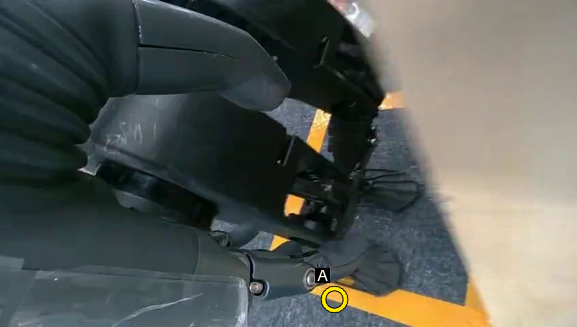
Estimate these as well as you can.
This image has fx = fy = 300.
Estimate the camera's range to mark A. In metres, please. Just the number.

0.685

